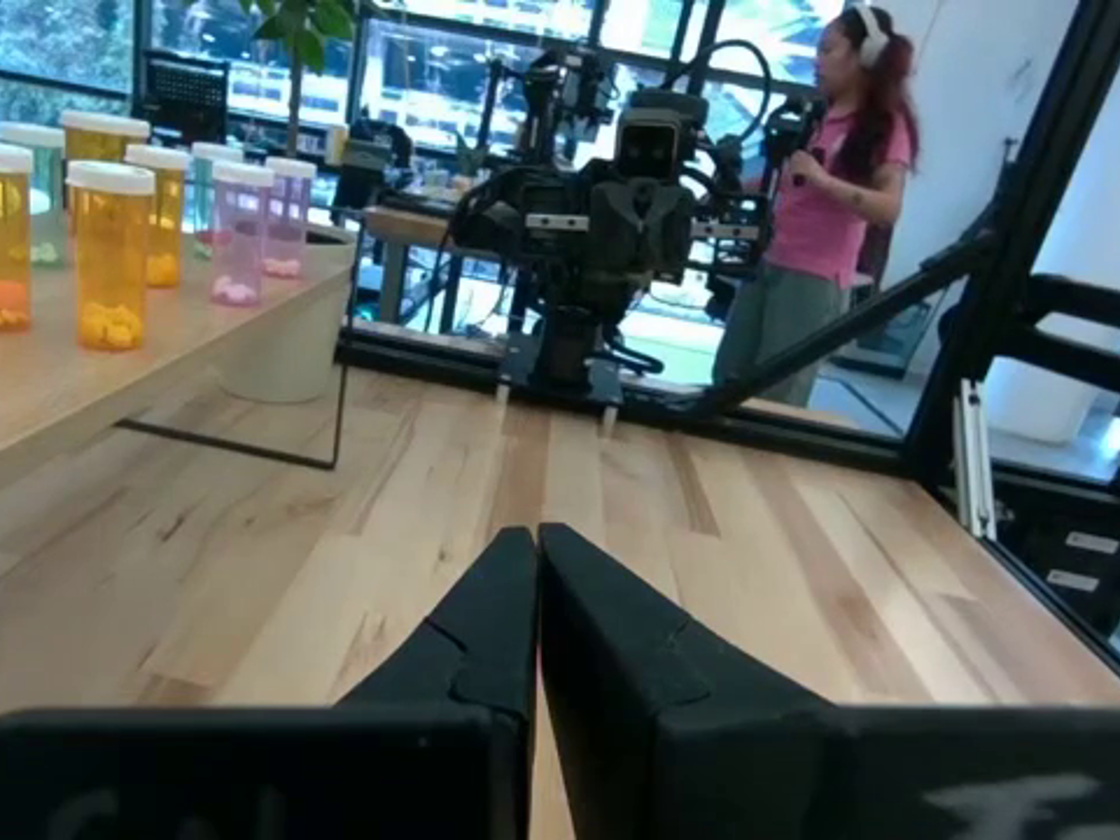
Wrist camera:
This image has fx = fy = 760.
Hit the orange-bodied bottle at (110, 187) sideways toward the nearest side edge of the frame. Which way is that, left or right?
Left

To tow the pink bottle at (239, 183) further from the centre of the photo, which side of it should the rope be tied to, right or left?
Left

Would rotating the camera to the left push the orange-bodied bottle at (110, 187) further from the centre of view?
No

